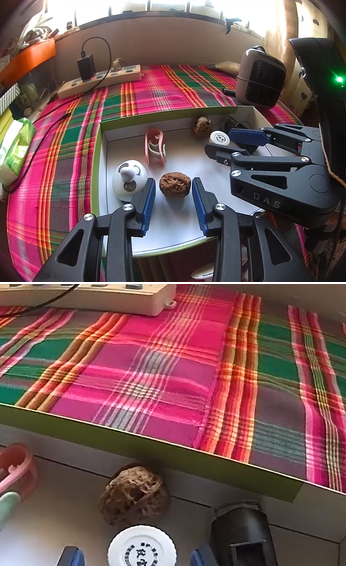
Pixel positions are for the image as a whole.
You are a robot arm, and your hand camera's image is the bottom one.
Question: Depth check: which is nearer the camera, the green-rimmed white box at (84, 432) or the small white-capped bottle at (142, 559)?
Answer: small white-capped bottle

Question: Tell me: pixel (327, 333) or the pink clip at (0, 488), which is nearer the camera?
Answer: pink clip at (0, 488)

Question: How far off is pixel (216, 507) from whoever took this picture? I need it in m. Just the number.
Answer: 0.148

Question: Is it pixel (125, 498) or pixel (148, 311) that's farther from the camera?
Answer: pixel (148, 311)

Question: how far is the small white-capped bottle at (142, 559) from the pink clip at (0, 488) in real life
I need it in m. Just the number.
Answer: 0.075

